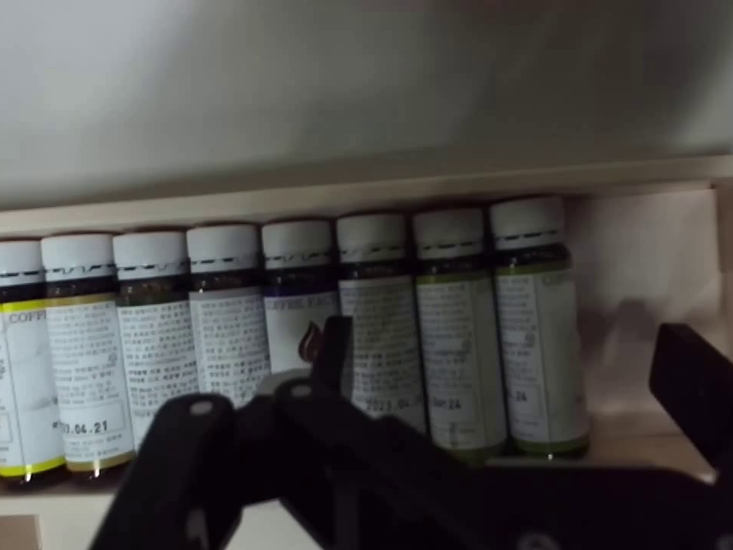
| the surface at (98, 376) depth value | 18.4 cm |
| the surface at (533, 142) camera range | 17.8 cm |
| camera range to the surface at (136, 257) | 18.0 cm |
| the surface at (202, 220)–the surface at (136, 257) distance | 2.3 cm |
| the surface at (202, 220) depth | 18.0 cm |
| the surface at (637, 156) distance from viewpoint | 17.4 cm |
